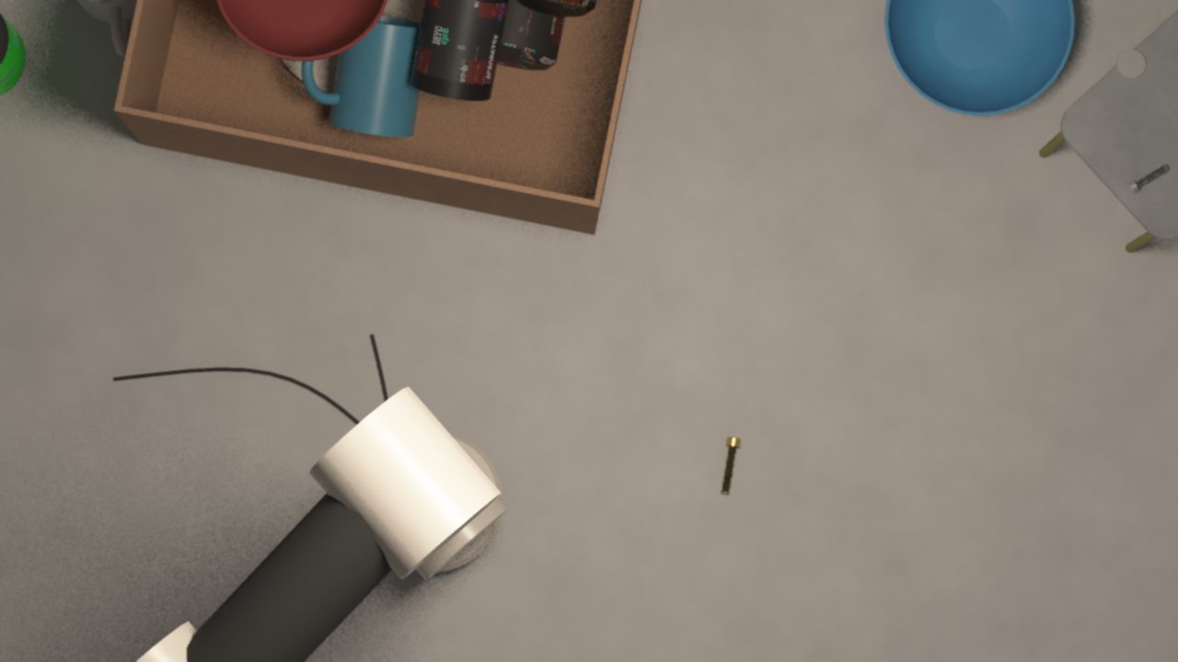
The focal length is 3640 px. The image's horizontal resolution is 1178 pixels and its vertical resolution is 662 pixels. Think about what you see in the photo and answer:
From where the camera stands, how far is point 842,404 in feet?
10.35

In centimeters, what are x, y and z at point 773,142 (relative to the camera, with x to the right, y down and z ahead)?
(16.1, -16.4, 317.3)

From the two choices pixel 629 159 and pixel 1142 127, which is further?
pixel 629 159

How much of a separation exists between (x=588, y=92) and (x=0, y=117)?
1.679ft

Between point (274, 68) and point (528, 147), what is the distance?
23.2 cm

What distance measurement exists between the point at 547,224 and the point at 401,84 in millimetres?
184

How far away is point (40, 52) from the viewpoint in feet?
10.40

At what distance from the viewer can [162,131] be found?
9.943ft

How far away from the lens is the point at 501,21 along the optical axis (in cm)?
304.4

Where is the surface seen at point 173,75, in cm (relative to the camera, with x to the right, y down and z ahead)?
(-36.1, -22.2, 316.7)

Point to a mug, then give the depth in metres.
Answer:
[374, 82], 3.077 metres

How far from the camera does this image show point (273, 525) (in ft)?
10.31

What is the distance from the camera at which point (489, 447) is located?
3149 millimetres

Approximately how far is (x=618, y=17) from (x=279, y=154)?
1.137 ft

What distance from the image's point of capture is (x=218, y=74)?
3.17 m

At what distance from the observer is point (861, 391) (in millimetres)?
3157
